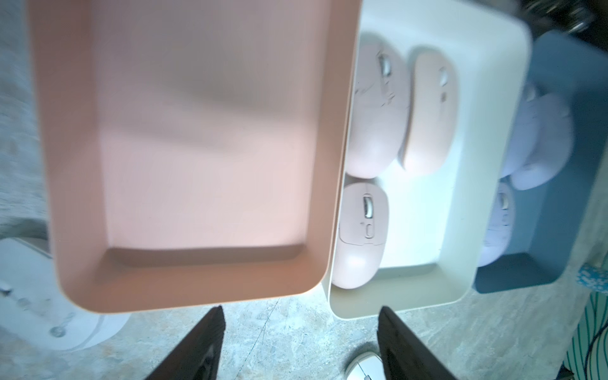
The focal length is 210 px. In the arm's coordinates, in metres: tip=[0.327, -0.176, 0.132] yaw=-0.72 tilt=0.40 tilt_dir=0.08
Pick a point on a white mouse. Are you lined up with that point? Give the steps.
White mouse: at (364, 210)
Spot straight below the gripper: (265, 226)
Error right in the image ≈ 0.093 m
Error up in the image ≈ 0.014 m
Image right, in the arm's axes = (cos(yaw), sin(yaw)) = (cos(-0.72), sin(-0.72)) = (0.752, -0.659)
Image up, in the arm's axes = (-sin(yaw), cos(yaw)) = (0.659, 0.752)
Move = error right × image right + error up × image up = 0.093 × (0.752, -0.659) + 0.014 × (0.659, 0.752) = (0.079, -0.051) m
New position = tip + move = (0.327, -0.176) + (0.079, -0.051) = (0.406, -0.227) m
Length of the move = √(0.079² + (-0.051)²) = 0.094 m
Lined up (within 0.02 m)? 0.094 ≥ 0.02, so no
